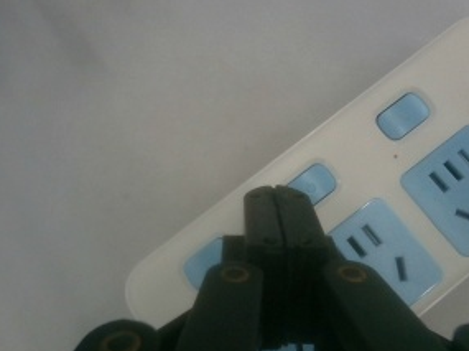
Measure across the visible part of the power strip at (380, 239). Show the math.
Physical size ≈ 6.9 cm
Endpoints: (305, 139), (430, 306)
Size in the image = √((430 − 305)² + (306 − 139)²) = 209 px
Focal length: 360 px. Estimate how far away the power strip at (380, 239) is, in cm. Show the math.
Distance = focal length × physical size / size in the image = 360 × 6.9 / 209 = 11.9 cm
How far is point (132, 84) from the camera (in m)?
0.166
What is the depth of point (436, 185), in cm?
12.1
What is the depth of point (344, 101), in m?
0.158
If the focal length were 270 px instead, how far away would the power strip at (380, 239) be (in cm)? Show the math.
Distance = focal length × physical size / size in the image = 270 × 6.9 / 209 = 8.9 cm
